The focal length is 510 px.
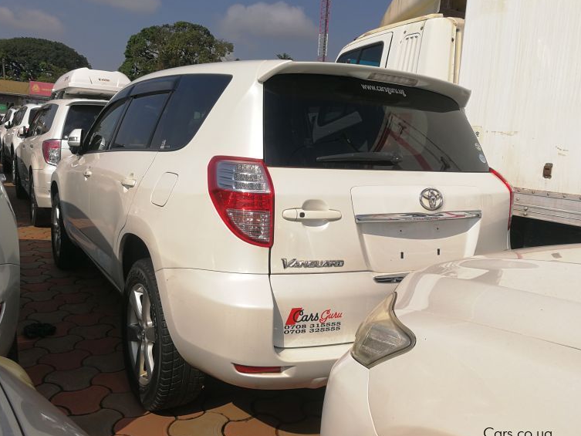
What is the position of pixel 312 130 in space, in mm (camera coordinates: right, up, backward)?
(94, 383, -2215)

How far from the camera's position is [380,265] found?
218 cm

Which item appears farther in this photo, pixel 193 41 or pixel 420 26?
pixel 193 41

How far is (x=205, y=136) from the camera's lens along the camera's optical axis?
2.26 metres

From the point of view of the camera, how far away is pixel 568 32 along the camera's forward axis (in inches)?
133

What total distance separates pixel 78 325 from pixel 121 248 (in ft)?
3.94

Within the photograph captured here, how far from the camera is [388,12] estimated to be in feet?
23.1

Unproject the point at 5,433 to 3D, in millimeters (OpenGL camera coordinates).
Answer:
(-605, -456, -1093)

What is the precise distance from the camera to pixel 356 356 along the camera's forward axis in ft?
4.96

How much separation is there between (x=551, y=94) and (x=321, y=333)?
102 inches

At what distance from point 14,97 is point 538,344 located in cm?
7044

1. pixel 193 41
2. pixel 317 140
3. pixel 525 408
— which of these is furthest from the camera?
pixel 193 41

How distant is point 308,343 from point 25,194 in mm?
8078

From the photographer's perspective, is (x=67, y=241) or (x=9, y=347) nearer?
(x=9, y=347)

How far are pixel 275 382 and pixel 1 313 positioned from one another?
1.14 metres

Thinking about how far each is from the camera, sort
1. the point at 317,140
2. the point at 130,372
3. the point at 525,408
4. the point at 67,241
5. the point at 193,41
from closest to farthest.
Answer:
1. the point at 525,408
2. the point at 317,140
3. the point at 130,372
4. the point at 67,241
5. the point at 193,41

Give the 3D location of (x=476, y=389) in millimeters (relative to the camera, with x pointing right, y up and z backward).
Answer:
(406, -374, -1109)

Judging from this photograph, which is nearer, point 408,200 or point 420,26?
point 408,200

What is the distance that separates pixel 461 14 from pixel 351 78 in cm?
415

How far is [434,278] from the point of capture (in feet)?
5.23

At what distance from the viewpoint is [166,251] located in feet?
7.36

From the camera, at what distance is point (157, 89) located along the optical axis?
3.08 m

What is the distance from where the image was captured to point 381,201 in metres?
2.17
